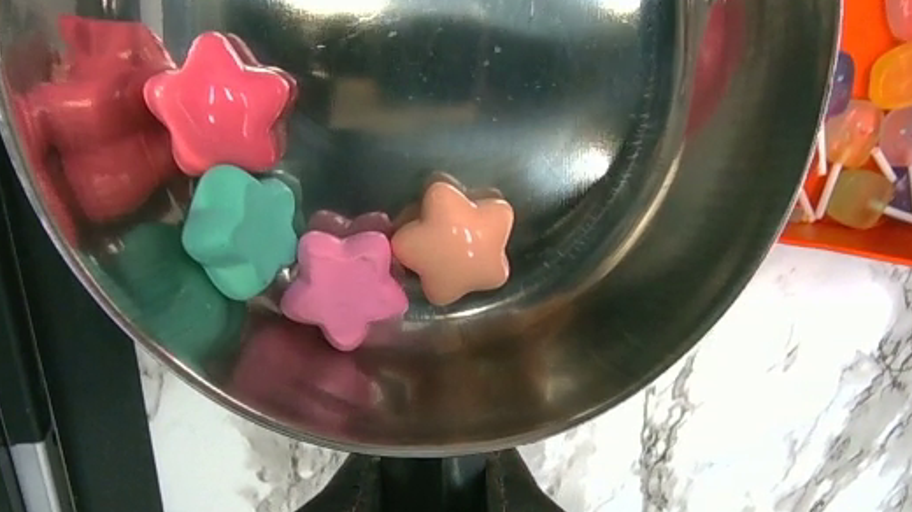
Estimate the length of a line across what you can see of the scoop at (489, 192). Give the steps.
Physical size ≈ 11.2 cm
Opposite edges: (27, 192), (795, 192)
Apparent size = 795 - 27 = 768 px
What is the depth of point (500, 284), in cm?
12.9
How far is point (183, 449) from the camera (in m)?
0.241
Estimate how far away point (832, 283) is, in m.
0.282
